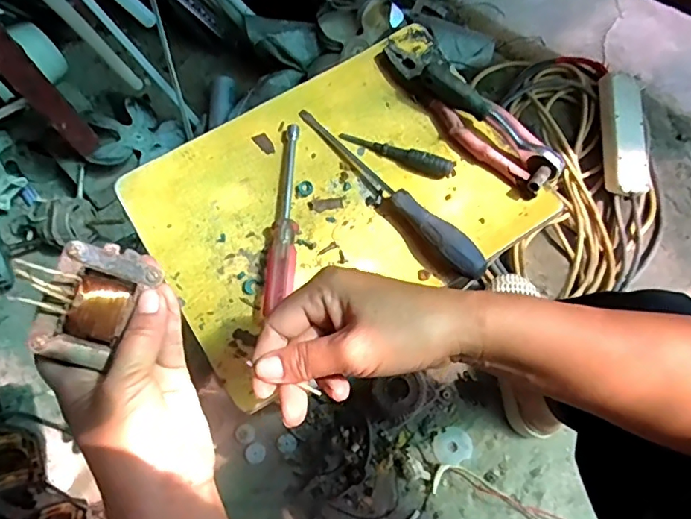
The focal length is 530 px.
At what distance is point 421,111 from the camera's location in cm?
49.4

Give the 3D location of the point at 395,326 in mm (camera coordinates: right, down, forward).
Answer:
(27, 37, 285)

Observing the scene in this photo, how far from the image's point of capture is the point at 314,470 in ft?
2.607

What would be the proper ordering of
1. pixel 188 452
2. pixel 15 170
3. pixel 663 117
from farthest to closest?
pixel 663 117 → pixel 15 170 → pixel 188 452

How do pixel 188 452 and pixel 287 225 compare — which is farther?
pixel 287 225

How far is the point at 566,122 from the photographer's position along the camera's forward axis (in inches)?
39.36

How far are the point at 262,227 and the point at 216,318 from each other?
8.8 centimetres

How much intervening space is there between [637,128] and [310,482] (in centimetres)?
82.8

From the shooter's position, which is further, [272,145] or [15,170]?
[15,170]

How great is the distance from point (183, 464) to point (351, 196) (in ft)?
0.878

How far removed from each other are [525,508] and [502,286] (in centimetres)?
33.1

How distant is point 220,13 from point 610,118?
2.373 feet

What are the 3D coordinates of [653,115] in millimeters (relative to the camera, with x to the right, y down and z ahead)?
(589, -276, 1006)

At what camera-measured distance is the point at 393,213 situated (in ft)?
1.506

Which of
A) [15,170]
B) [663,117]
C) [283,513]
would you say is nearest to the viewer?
[283,513]

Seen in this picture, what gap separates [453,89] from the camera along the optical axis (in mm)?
467

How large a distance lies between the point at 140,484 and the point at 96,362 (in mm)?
78

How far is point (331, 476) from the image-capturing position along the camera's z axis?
0.794 metres

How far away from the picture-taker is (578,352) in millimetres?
299

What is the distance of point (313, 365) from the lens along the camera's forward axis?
0.295 m

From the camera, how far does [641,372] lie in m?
0.300

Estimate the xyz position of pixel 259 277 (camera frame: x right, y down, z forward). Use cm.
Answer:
(-7.2, 1.5, 44.1)

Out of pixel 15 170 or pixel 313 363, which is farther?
pixel 15 170
